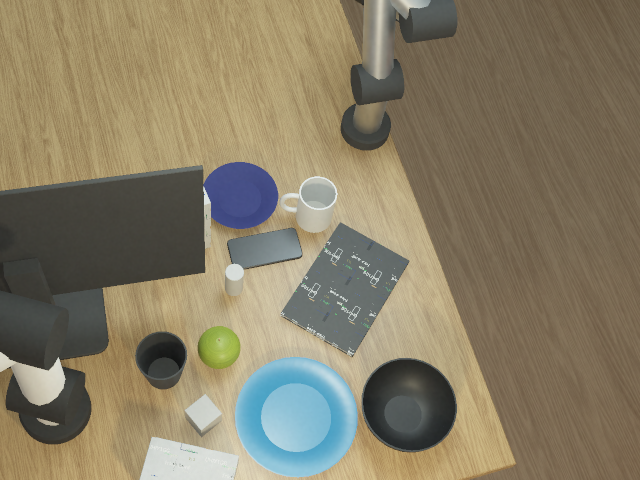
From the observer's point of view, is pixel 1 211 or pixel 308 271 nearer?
pixel 1 211

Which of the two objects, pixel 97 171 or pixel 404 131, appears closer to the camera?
pixel 97 171

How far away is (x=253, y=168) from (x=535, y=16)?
1755mm

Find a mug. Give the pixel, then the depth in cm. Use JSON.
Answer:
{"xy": [314, 197], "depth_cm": 197.6}

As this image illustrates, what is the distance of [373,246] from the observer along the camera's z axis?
6.385ft

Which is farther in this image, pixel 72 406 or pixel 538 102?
pixel 538 102

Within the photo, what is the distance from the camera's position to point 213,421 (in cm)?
172.4

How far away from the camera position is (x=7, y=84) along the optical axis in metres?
2.046

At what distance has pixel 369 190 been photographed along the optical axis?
201.8 cm

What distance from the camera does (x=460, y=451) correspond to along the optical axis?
178.8cm

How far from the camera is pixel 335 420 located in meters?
1.783

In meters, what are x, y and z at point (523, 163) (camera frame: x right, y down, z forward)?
(0.655, -0.246, 3.086)

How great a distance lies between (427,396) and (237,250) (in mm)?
471

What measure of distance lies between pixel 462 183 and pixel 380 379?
1348 millimetres

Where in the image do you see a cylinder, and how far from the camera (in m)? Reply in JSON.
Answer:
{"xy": [234, 279], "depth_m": 1.813}

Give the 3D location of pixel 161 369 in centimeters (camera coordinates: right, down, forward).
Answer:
(-29.7, 24.3, 179.7)

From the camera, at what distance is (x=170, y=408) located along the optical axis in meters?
1.770

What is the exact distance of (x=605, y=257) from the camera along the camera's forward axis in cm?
296.2

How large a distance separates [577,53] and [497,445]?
6.265ft
